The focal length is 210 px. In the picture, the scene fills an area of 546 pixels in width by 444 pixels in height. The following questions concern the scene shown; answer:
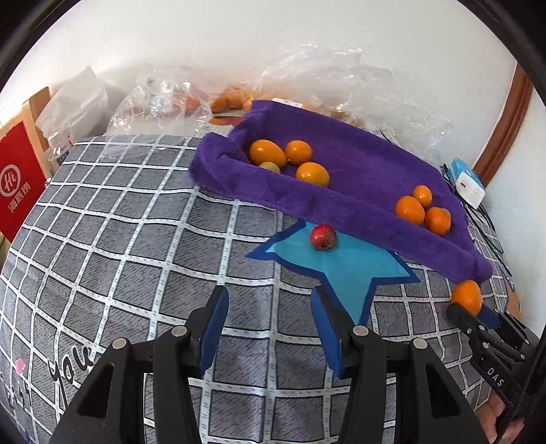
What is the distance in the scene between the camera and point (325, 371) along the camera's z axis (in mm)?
116

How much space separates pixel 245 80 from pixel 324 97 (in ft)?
0.512

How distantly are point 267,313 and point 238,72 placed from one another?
458 mm

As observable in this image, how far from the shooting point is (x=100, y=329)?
10.3 centimetres

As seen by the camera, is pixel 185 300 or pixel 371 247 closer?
pixel 185 300

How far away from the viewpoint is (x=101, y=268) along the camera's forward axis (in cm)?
13.2

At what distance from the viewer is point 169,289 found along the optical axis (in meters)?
0.135

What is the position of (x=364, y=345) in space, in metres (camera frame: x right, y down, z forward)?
(0.035, 0.040, 0.065)

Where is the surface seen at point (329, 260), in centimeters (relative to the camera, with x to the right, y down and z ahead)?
(5.2, 2.0, 17.6)

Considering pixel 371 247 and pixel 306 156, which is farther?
pixel 306 156

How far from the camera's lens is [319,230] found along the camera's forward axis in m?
0.171

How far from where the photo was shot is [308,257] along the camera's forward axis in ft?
0.571

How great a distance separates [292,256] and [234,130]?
0.151 m

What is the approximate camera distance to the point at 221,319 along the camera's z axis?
9.2 centimetres

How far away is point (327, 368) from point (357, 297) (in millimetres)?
64

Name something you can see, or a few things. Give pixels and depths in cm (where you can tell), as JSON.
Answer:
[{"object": "small red fruit", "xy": [322, 236], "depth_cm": 16.8}, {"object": "red paper bag", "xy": [17, 184]}]

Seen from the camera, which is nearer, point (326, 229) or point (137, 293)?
point (137, 293)

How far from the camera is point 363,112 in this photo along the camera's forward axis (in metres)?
0.327
